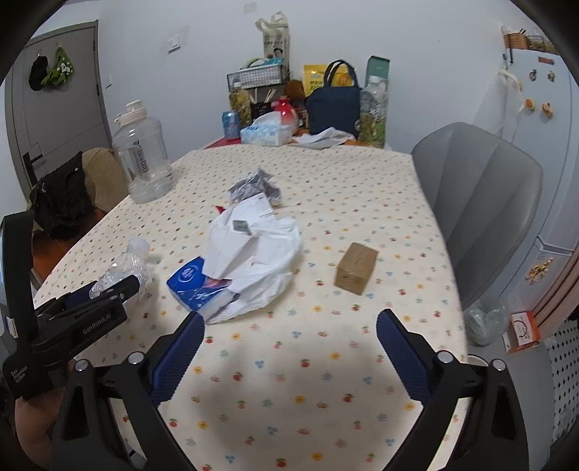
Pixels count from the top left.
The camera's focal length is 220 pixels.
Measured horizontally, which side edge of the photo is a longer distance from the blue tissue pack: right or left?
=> right
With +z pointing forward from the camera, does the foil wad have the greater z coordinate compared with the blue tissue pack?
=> yes
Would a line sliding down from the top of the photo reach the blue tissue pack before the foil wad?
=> no
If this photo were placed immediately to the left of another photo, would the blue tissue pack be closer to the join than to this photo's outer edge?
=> no
